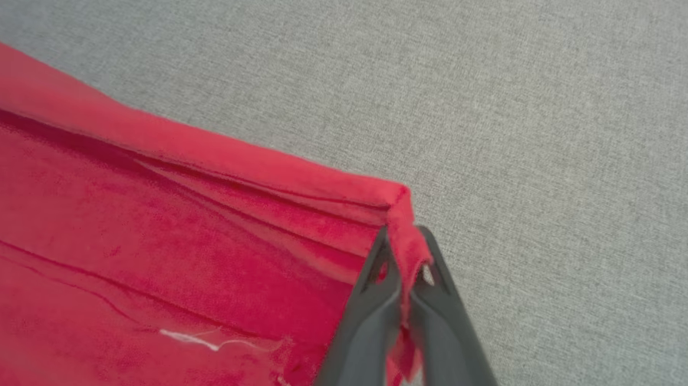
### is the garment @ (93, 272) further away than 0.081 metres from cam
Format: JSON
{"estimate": true}

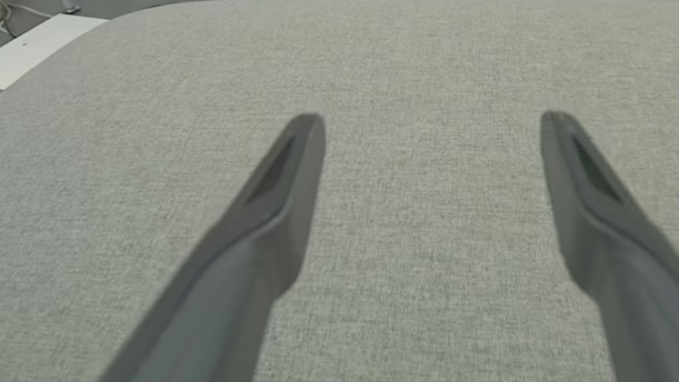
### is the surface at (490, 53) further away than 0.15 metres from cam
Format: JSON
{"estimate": true}

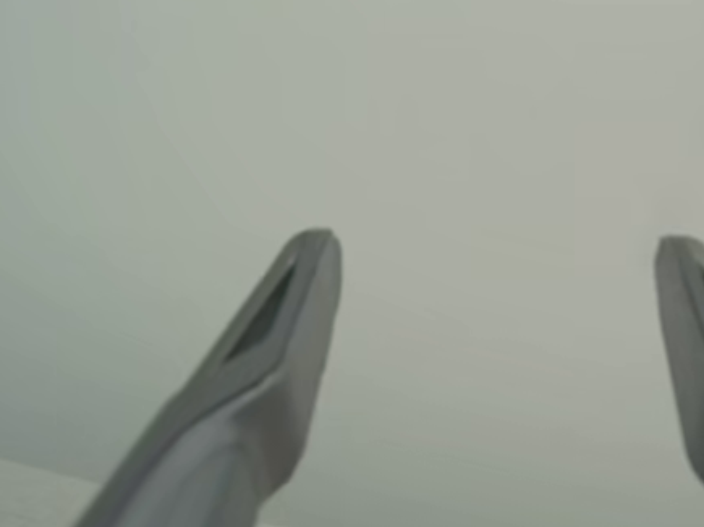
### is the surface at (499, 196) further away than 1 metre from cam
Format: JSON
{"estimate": false}

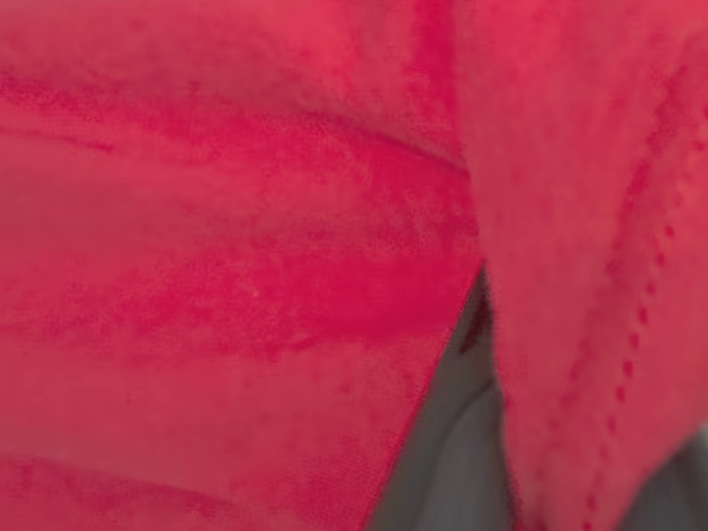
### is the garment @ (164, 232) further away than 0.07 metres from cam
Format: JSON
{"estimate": true}

